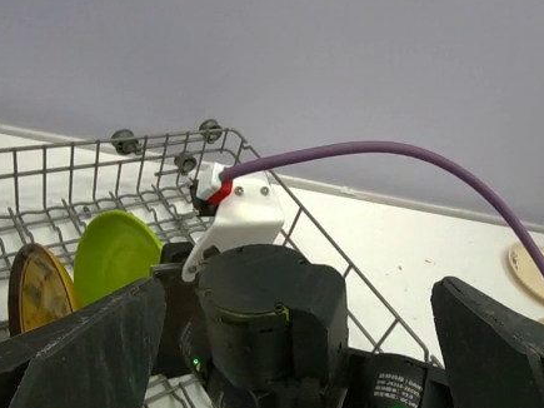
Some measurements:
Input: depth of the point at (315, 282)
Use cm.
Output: ~23 centimeters
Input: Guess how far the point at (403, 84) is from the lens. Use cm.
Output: ~72 centimeters
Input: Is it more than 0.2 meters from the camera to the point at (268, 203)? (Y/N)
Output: Y
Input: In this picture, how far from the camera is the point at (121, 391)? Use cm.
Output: ~12 centimeters
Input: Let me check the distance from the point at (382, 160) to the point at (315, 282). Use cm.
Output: ~61 centimeters
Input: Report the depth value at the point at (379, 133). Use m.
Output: ~0.77 meters
